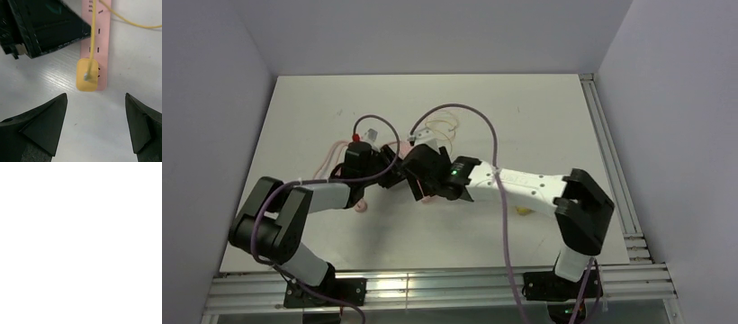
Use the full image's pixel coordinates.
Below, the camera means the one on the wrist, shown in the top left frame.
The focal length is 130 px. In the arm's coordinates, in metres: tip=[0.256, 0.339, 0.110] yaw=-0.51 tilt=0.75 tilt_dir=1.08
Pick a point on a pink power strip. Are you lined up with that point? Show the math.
Pink power strip: at (104, 33)
Spot straight below the gripper: (96, 91)
Error right in the picture: about 0.010 m
Error up in the picture: about 0.081 m
Picture right, in the arm's axes = (cos(yaw), sin(yaw)) = (cos(-0.51), sin(-0.51)) = (0.873, -0.488)
Picture up, in the arm's axes = (-sin(yaw), cos(yaw)) = (0.488, 0.873)
Move = error right * picture right + error up * picture up = 0.010 * (0.873, -0.488) + 0.081 * (0.488, 0.873) = (0.048, 0.066) m
Goal = tip + move = (0.256, 0.339) + (0.048, 0.066) = (0.304, 0.405) m
Length of the move = sqrt(0.048^2 + 0.066^2) = 0.082 m
Lined up (within 0.02 m)? 0.082 >= 0.02, so no
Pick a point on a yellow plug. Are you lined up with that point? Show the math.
Yellow plug: at (87, 75)
Spot straight below the gripper: (96, 91)
Error right in the picture: about -0.010 m
Error up in the picture: about 0.022 m
Picture right, in the arm's axes = (cos(yaw), sin(yaw)) = (cos(-0.51), sin(-0.51)) = (0.873, -0.488)
Picture up, in the arm's axes = (-sin(yaw), cos(yaw)) = (0.488, 0.873)
Move = error right * picture right + error up * picture up = -0.010 * (0.873, -0.488) + 0.022 * (0.488, 0.873) = (0.002, 0.024) m
Goal = tip + move = (0.256, 0.339) + (0.002, 0.024) = (0.258, 0.363) m
Length of the move = sqrt(0.002^2 + 0.024^2) = 0.024 m
Lined up (within 0.02 m)? 0.024 >= 0.02, so no
